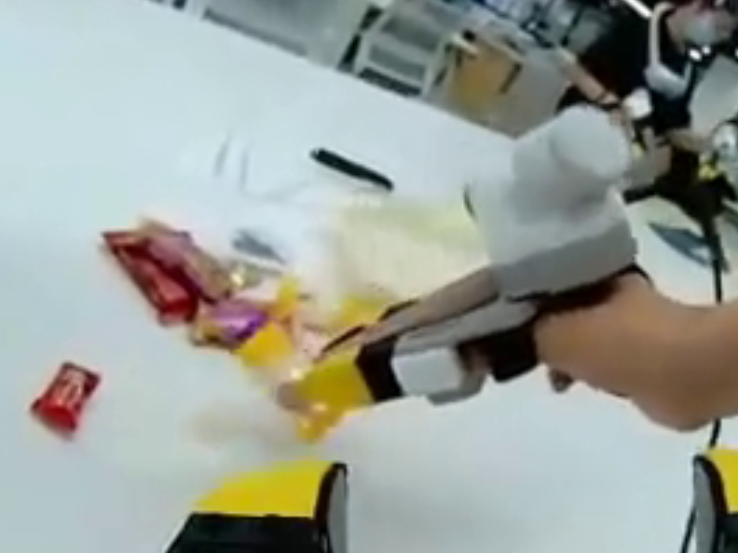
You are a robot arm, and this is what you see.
how far away is point [384, 275] from point [613, 448]
Measure in inches. Number only.
11.0
Could you estimate how far point [613, 448] is from the camera in inches? Number only.
20.1
Let me check the distance from point [275, 439] to point [498, 222]. Measure in inches. Number only.
8.3
